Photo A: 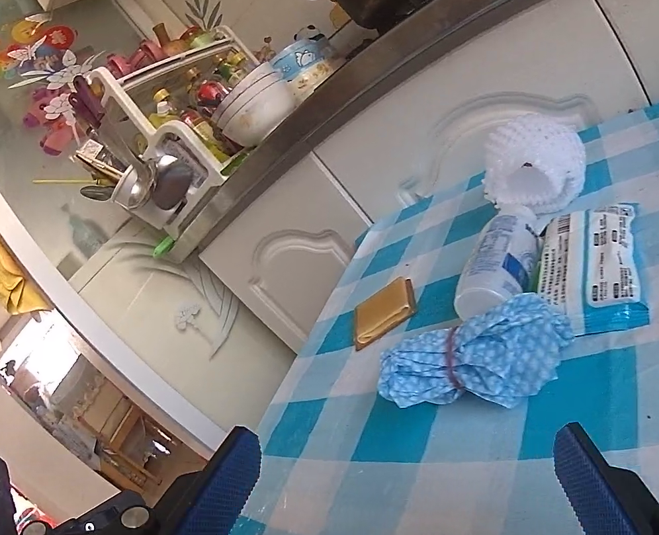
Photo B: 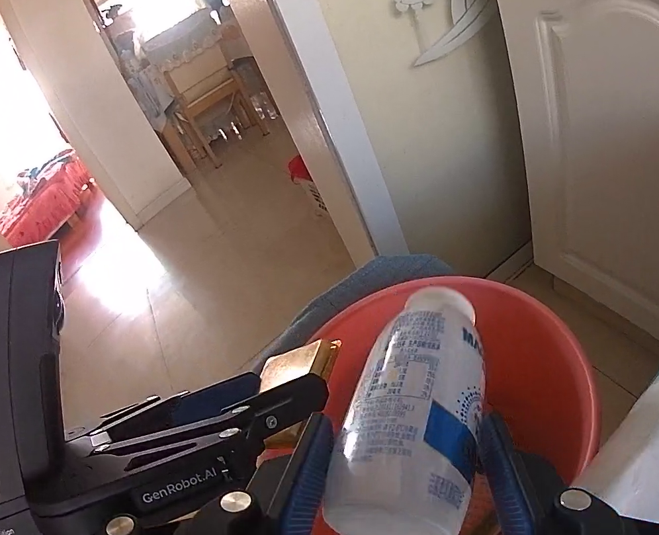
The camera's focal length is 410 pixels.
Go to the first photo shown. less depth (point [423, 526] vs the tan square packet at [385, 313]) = Point [423, 526].
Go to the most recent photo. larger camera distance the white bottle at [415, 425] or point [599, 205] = Point [599, 205].
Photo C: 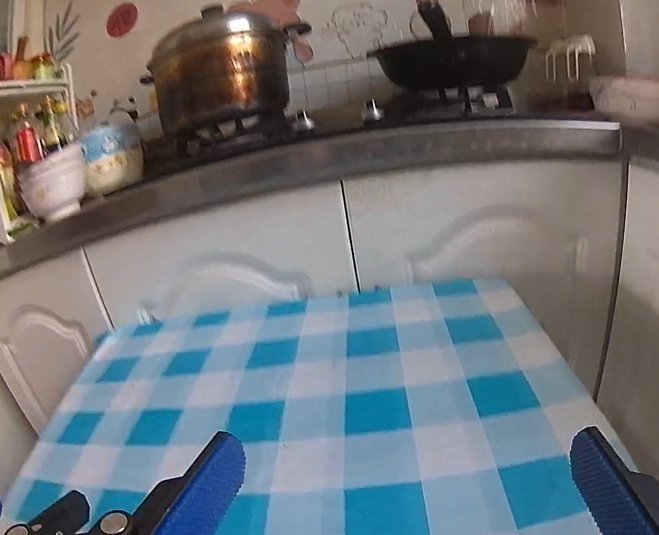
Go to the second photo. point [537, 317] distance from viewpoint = 238 mm.
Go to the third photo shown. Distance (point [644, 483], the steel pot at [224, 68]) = 709 mm.
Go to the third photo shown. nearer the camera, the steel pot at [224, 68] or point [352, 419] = Point [352, 419].
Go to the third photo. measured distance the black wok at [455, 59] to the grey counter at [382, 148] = 259 mm.
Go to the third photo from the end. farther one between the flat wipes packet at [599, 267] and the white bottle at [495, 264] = The white bottle.
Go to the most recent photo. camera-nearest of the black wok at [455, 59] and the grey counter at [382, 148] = The grey counter.
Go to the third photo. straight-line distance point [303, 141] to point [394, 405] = 324 mm.
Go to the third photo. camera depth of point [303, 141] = 483 mm.
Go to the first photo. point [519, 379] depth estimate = 169 mm.
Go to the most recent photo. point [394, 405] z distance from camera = 335 mm.
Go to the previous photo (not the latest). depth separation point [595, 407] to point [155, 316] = 1327 mm.
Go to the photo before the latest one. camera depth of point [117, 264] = 2107 mm.
